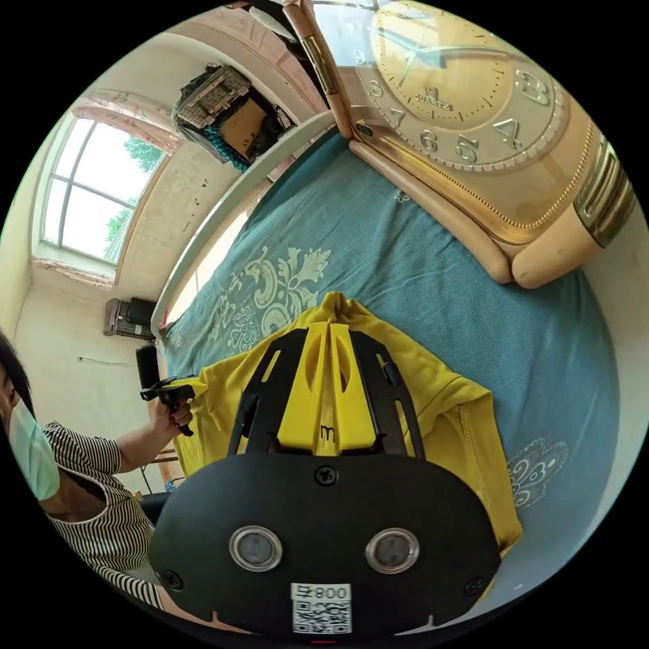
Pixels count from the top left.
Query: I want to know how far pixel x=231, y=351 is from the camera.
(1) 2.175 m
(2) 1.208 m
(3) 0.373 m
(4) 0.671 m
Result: (3)
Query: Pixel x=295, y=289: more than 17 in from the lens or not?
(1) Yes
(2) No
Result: (2)
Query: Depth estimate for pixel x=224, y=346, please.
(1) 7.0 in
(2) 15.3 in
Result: (2)
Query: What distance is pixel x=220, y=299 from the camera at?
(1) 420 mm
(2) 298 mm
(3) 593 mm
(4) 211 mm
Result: (1)
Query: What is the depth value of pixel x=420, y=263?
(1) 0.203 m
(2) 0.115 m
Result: (1)
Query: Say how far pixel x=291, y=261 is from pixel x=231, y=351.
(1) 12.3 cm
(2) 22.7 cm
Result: (2)
